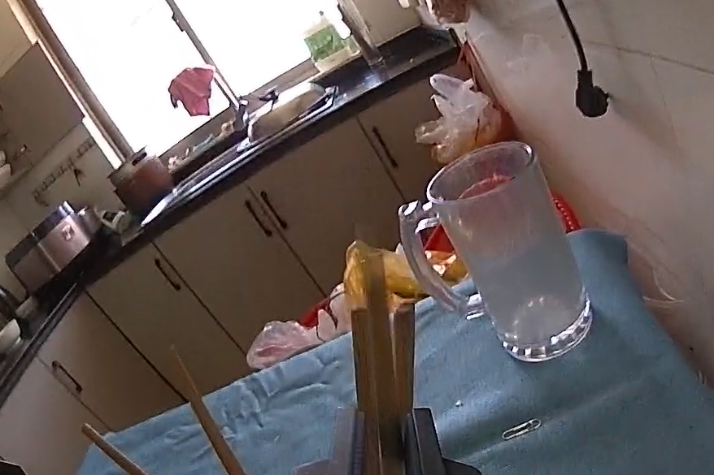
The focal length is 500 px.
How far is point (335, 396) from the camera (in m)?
0.455
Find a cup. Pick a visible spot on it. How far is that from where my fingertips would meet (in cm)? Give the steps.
Where the fingertips would meet: at (380, 429), depth ≈ 12.9 cm
Cup: at (491, 202), depth ≈ 30.2 cm
Forward = object depth − fingertip depth = 30.2 − 12.9 = 17.3 cm
Right of the fingertips ≈ 7.1 cm
Down from the fingertips ≈ -9.3 cm
Total distance = √(forward² + right² + down²) = √(17.3² + 7.1² + (-9.3)²) = 20.9 cm
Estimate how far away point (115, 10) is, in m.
1.581
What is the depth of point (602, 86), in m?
0.473
